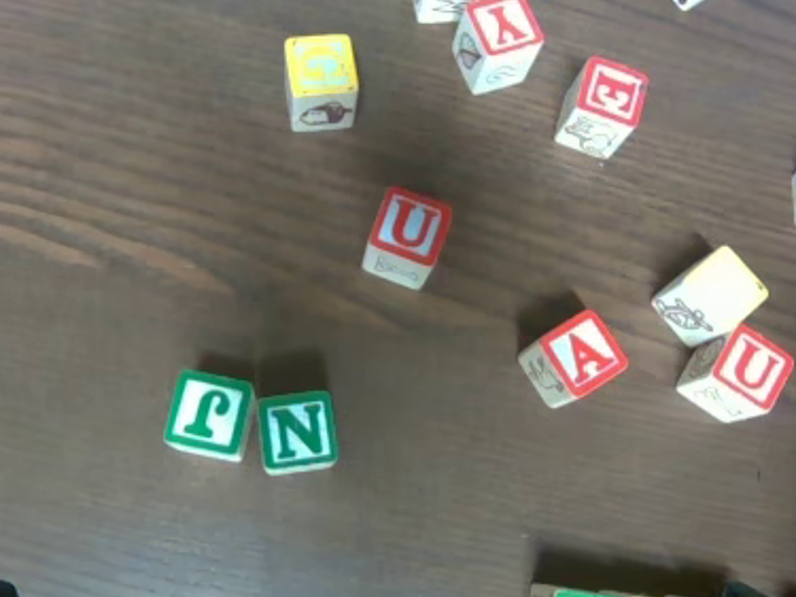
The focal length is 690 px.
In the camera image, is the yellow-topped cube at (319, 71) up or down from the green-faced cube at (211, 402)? up
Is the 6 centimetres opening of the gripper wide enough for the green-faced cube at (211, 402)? yes
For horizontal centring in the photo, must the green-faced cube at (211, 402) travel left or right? right
